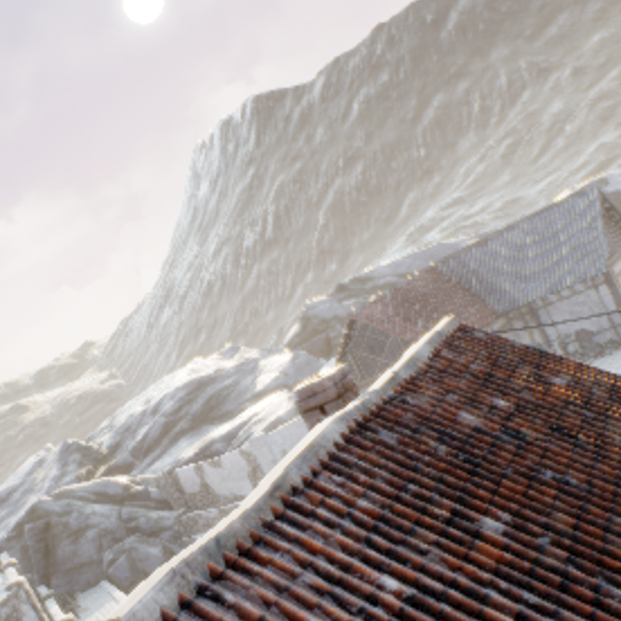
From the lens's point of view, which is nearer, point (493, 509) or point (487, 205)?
point (493, 509)

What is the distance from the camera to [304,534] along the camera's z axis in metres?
5.18

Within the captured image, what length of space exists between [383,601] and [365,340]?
1049 inches

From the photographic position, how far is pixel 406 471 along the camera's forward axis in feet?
20.7

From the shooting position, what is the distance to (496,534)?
585 centimetres

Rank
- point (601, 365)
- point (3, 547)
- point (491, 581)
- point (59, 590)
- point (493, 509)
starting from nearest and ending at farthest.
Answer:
point (491, 581)
point (493, 509)
point (601, 365)
point (59, 590)
point (3, 547)

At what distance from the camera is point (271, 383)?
145 feet

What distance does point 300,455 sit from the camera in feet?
19.6

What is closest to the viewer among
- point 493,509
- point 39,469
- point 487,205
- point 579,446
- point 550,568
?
point 550,568

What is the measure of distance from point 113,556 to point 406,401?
1078 inches

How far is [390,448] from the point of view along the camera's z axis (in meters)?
6.68

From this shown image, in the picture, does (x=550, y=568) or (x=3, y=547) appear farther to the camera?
(x=3, y=547)

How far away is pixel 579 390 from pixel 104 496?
29502mm

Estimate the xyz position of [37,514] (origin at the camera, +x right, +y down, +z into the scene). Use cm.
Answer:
(-1367, 1022, 3327)

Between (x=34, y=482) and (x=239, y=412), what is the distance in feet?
42.7

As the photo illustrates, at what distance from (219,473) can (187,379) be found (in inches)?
665

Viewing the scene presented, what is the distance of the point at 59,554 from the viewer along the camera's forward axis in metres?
32.2

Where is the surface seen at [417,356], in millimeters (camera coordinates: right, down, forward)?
(1186, 621, 8989)

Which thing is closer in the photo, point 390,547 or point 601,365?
point 390,547

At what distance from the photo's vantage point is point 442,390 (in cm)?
838

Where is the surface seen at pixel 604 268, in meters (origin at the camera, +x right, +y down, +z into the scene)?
(10.65, -1.16, 30.82)

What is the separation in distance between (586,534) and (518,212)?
75335 mm

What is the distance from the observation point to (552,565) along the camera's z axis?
5574 millimetres
